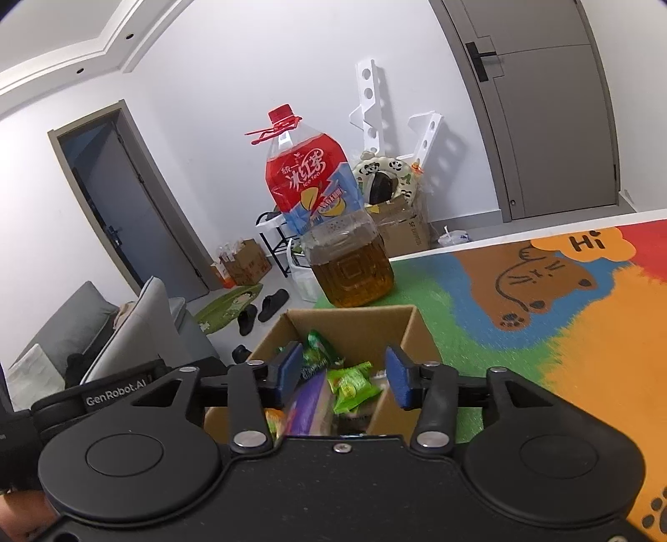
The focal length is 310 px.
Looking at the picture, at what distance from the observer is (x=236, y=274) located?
252.1 cm

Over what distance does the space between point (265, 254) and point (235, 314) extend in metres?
0.639

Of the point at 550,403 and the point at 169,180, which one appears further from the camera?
the point at 169,180

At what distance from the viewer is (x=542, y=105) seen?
48.59 inches

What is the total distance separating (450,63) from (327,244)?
5.009ft

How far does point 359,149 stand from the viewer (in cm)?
177.6

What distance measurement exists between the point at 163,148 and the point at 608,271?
2.904m

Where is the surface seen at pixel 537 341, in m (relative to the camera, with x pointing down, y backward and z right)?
(0.067, -0.267, 0.198)

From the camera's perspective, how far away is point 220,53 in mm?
1606

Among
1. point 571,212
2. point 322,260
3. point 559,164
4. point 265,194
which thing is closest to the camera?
point 322,260

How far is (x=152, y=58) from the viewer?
170.5 centimetres

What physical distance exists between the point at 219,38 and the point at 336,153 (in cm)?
204.7

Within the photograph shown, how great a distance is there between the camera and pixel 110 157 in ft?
6.788

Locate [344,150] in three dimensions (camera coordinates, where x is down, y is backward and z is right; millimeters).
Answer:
(-763, -1807, 16)

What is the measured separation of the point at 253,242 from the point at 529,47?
95.67 inches

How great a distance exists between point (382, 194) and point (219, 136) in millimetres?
1330

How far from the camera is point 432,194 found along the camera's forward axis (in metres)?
1.806

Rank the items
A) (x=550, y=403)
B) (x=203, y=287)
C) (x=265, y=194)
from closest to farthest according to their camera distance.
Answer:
1. (x=550, y=403)
2. (x=265, y=194)
3. (x=203, y=287)

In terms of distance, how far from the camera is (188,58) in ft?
5.471

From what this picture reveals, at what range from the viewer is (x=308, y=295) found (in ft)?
6.231

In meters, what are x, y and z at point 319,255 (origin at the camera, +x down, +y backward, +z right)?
(-0.026, -0.406, -0.030)

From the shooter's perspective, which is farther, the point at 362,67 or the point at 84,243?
the point at 84,243

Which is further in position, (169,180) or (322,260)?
(169,180)
